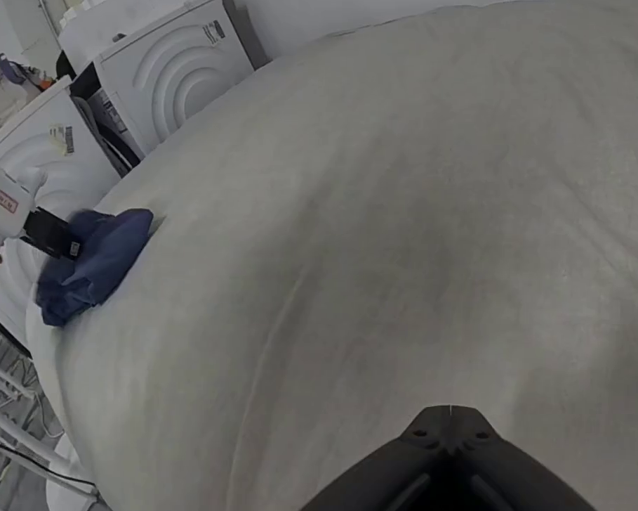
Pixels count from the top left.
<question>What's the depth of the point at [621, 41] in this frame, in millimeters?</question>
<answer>approximately 361mm</answer>
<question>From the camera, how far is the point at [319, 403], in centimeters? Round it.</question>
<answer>approximately 23cm</answer>
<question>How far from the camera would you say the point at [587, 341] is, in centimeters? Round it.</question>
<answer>approximately 16cm</answer>
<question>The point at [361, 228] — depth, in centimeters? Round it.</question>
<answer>approximately 33cm</answer>
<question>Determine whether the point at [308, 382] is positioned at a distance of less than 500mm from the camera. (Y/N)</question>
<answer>Y</answer>
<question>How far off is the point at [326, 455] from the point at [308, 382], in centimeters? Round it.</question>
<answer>approximately 5cm</answer>
